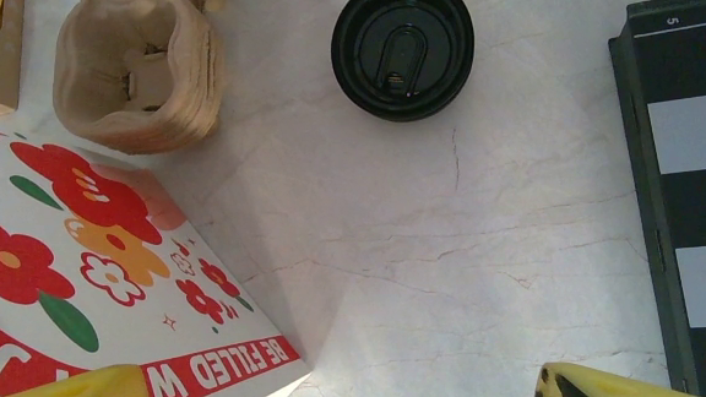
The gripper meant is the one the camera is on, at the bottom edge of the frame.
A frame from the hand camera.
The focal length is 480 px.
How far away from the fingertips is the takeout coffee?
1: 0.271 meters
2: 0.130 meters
1
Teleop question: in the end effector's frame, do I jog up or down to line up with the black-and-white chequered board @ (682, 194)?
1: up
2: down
2
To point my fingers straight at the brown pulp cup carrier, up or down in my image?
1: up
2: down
1
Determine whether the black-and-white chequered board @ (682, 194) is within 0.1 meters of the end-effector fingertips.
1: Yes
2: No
2
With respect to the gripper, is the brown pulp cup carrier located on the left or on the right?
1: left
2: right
1
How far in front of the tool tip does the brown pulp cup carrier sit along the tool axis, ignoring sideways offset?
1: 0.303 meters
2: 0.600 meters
1
